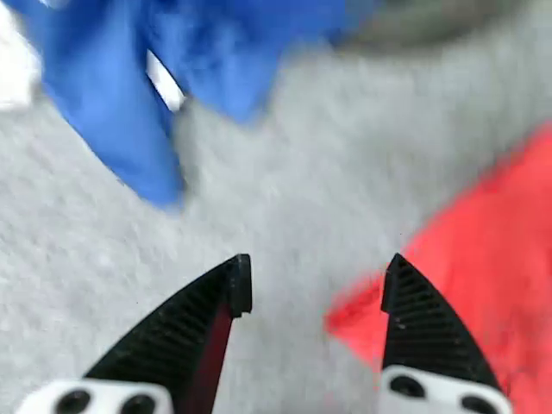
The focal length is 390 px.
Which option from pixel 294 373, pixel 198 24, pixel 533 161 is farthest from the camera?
pixel 294 373

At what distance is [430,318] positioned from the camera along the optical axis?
0.319ft

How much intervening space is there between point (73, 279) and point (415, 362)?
0.695 feet

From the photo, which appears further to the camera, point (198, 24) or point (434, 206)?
point (434, 206)

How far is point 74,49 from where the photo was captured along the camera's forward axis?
18.3cm

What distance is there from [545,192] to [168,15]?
0.715 ft

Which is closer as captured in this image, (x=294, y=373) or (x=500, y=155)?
(x=500, y=155)

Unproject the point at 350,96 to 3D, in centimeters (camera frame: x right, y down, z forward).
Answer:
(4.3, -5.4, 19.9)

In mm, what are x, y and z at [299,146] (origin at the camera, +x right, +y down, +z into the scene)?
(18, -30, 207)

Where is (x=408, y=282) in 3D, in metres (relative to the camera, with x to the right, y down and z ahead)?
(0.041, 0.023, 0.114)

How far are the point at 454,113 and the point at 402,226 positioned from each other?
66 millimetres

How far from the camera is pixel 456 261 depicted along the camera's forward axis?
0.23 metres

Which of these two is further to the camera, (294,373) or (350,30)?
(294,373)

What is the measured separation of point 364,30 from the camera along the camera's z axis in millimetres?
188

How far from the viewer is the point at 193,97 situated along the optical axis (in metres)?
0.20

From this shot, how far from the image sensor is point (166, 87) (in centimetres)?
19.6

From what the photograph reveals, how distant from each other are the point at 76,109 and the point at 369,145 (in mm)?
148

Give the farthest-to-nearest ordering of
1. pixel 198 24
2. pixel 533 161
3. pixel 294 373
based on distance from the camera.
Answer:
pixel 294 373 → pixel 533 161 → pixel 198 24

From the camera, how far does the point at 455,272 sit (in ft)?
0.77

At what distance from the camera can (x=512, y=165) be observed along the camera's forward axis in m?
0.21

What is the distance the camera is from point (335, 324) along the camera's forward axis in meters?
0.25

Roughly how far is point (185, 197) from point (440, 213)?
0.14 metres

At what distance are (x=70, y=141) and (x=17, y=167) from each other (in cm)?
3.4
